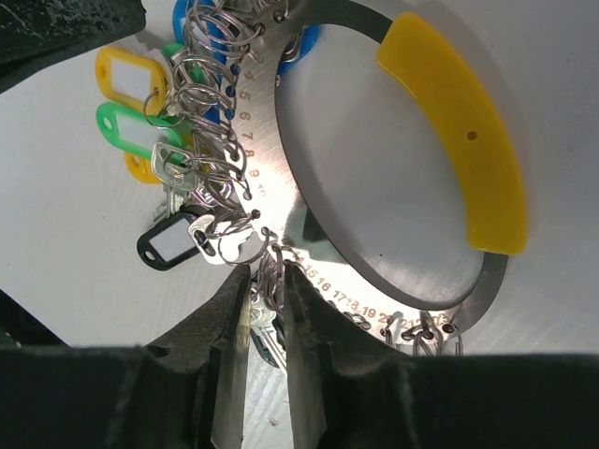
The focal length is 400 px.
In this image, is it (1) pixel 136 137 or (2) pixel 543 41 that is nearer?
(2) pixel 543 41

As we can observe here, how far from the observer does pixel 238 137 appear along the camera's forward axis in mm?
155

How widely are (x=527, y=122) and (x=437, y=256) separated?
5.2 cm

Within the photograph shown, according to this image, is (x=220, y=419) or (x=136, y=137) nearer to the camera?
(x=220, y=419)

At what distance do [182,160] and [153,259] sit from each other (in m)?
0.062

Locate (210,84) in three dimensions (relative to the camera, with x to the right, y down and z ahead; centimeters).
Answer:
(-3.4, -5.3, 15.2)

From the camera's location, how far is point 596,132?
0.117m

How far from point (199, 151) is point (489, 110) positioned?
10.5 centimetres

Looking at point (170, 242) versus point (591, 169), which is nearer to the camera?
point (591, 169)

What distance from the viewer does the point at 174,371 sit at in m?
0.040

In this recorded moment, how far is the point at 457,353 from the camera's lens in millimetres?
155

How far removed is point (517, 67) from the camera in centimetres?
11.9

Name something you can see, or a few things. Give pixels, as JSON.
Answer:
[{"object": "small ring", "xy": [270, 266]}]

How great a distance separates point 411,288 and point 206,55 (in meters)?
0.116

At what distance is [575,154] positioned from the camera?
0.121m

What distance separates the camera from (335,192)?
0.504 feet

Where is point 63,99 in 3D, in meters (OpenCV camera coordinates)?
(-0.120, -0.063, 0.194)

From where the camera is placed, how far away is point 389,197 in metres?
0.146
